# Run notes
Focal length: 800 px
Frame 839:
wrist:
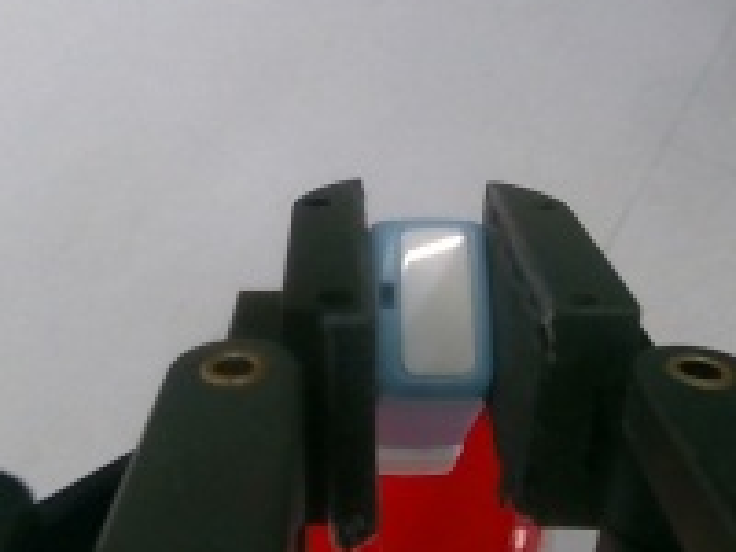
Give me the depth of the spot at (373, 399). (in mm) 89
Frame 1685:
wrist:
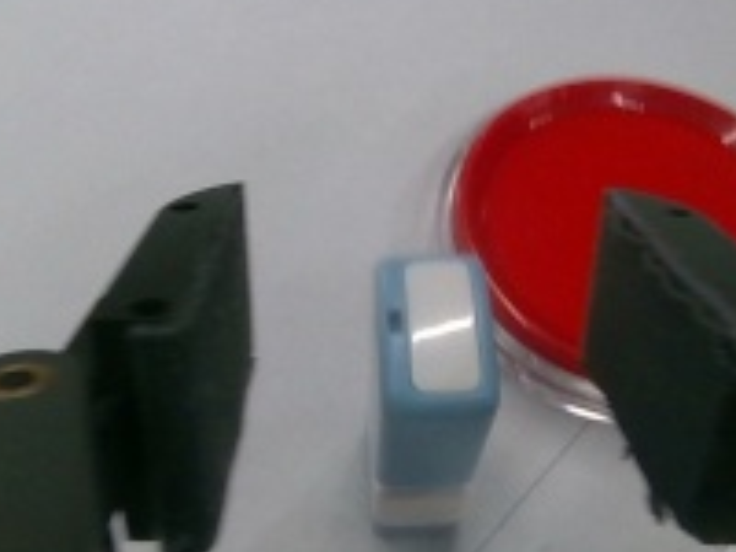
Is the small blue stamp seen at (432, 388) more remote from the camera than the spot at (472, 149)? no
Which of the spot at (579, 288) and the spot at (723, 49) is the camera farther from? spot at (723, 49)
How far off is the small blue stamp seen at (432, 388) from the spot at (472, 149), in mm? 75
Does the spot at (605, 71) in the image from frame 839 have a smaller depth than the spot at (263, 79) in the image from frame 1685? no
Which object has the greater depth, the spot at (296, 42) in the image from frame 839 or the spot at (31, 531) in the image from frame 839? spot at (296, 42) in the image from frame 839
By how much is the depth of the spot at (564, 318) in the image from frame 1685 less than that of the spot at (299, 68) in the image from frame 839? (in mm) 112
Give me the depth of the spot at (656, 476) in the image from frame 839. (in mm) 72
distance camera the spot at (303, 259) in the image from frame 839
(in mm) 98
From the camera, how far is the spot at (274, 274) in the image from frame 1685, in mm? 170
